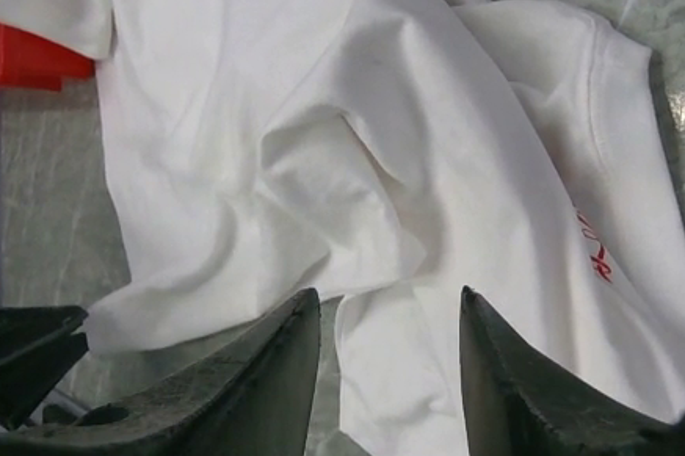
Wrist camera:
the white cloth located at <362, 130> depth along approach from the fingertips ... 0.11 m
the white cloth located at <362, 130> lateral side vs the fingertips ... left
